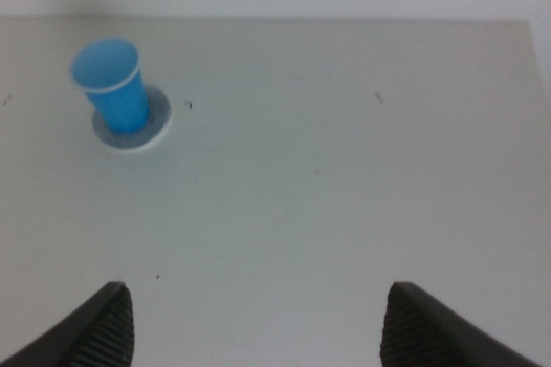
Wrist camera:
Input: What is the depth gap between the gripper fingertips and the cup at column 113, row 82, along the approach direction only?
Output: It's 35.7cm.
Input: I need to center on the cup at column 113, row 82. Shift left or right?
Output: Confirmed: left.
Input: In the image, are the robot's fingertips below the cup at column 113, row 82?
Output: Yes.
